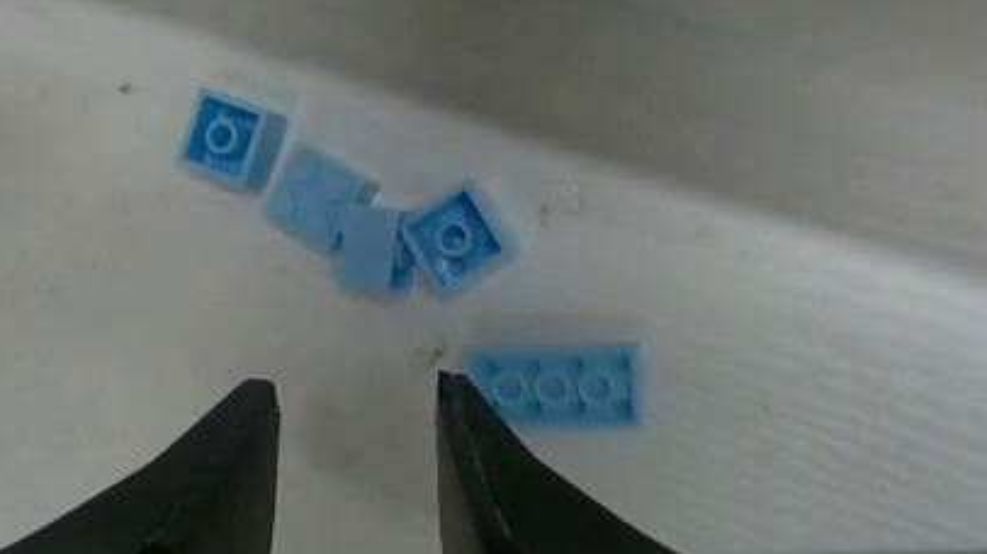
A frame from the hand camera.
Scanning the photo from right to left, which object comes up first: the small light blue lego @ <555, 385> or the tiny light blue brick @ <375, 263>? The small light blue lego
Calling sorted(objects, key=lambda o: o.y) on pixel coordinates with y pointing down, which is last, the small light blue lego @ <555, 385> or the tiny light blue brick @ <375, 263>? The small light blue lego
